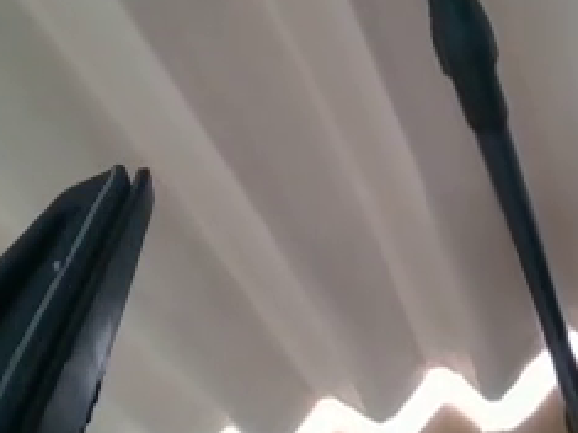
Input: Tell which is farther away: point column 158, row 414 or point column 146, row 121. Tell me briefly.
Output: I think point column 158, row 414.
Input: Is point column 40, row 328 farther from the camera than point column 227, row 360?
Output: No.
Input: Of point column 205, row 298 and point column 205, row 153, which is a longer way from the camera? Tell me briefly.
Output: point column 205, row 298
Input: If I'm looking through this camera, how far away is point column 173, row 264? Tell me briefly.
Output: I'd estimate 38.8 in.
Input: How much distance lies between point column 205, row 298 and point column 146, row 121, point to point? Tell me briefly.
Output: approx 11.1 in
